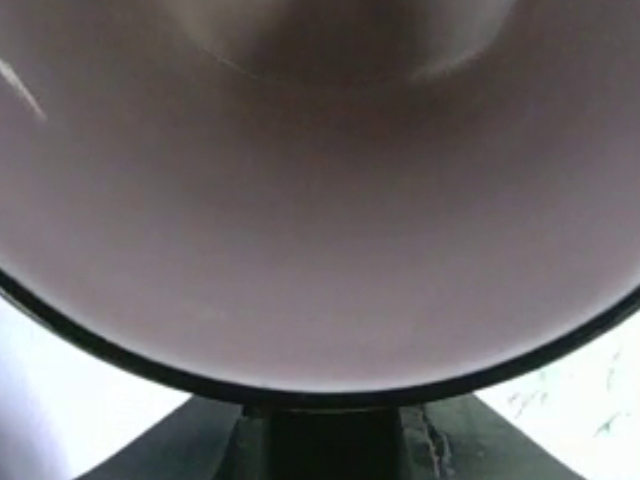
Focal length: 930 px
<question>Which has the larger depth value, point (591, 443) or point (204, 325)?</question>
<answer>point (591, 443)</answer>
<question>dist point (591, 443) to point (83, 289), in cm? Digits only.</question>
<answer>21</answer>
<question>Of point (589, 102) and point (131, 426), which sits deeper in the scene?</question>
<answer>point (131, 426)</answer>
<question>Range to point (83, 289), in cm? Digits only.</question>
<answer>9</answer>
